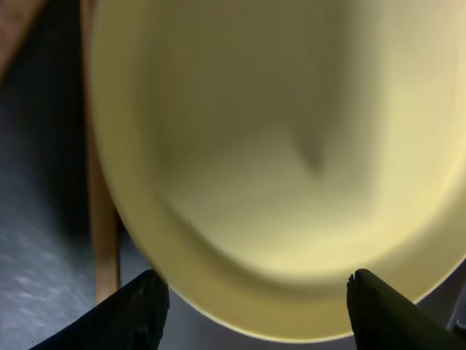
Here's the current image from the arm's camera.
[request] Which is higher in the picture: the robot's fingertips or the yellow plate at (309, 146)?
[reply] The yellow plate at (309, 146).
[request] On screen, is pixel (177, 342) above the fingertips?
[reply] No.
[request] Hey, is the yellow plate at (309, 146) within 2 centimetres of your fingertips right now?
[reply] No.
